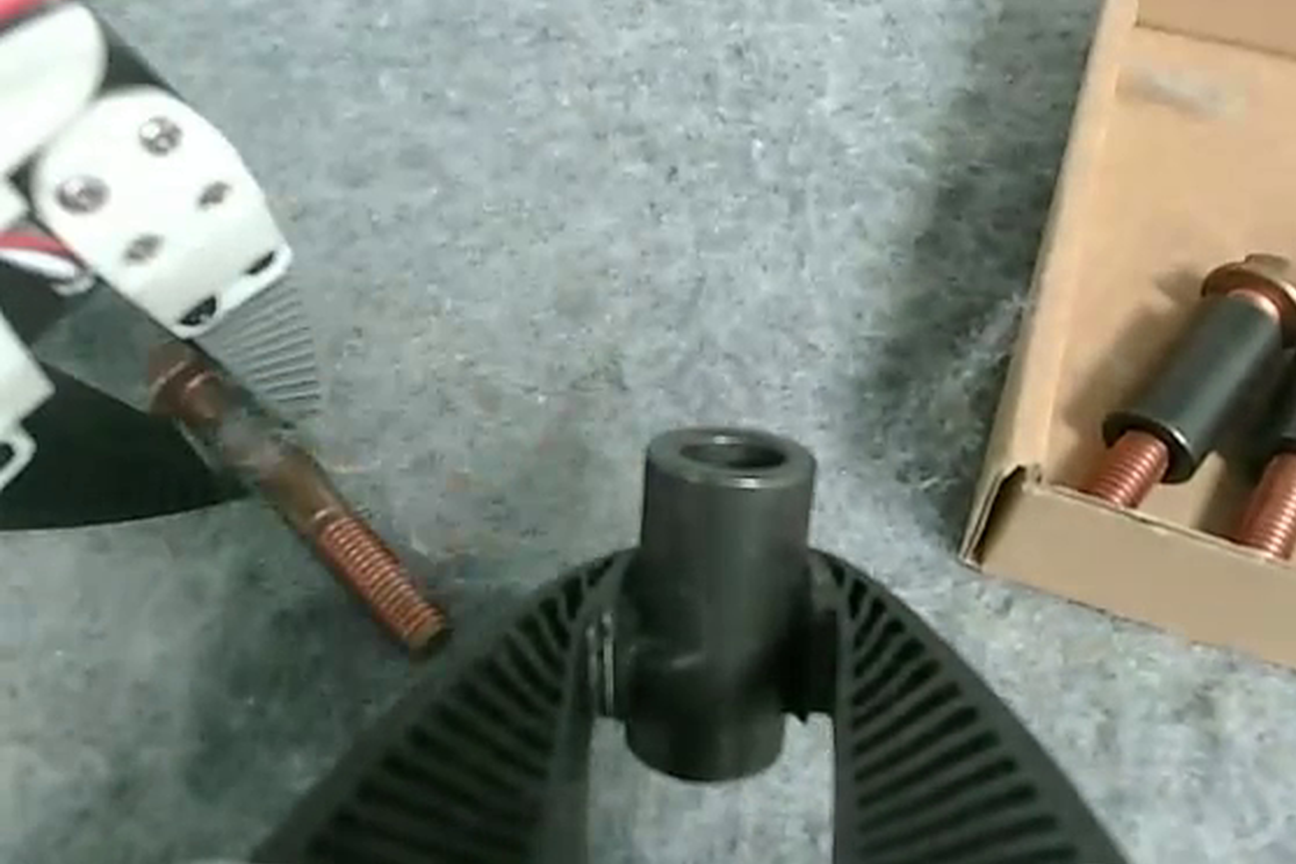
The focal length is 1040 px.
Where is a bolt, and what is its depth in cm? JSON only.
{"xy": [219, 416], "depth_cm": 17.8}
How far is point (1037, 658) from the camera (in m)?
0.170
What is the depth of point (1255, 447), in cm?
18.2
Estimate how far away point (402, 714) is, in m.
0.091
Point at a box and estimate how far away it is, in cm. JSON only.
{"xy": [1283, 101], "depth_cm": 23.6}
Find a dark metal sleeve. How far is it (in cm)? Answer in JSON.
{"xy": [1225, 351], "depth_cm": 18.1}
